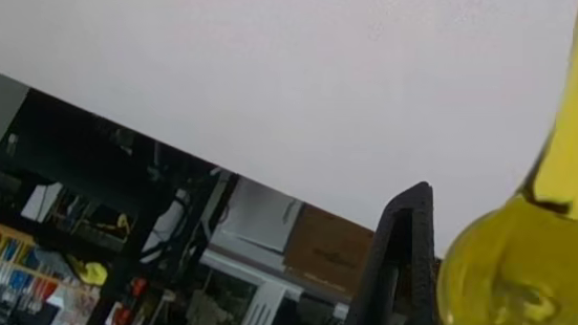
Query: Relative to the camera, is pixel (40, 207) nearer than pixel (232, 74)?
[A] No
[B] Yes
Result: A
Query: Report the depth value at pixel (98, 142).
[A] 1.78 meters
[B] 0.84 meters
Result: A
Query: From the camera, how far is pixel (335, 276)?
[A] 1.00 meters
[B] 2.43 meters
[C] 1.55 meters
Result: B
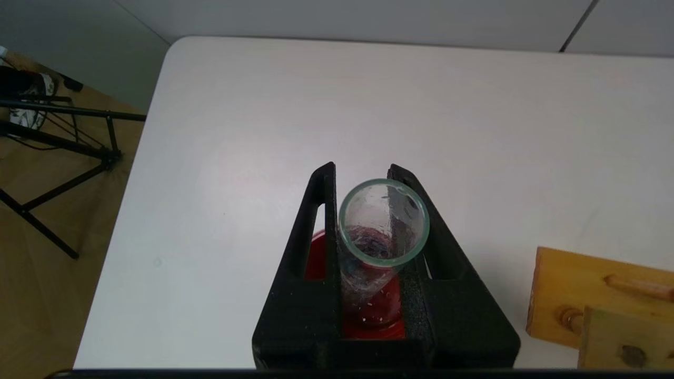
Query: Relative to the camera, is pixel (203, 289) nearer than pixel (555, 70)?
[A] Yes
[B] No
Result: B
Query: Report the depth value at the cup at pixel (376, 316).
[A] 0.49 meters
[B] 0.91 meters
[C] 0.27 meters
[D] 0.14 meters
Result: C
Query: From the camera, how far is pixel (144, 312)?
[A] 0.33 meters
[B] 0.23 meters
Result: A
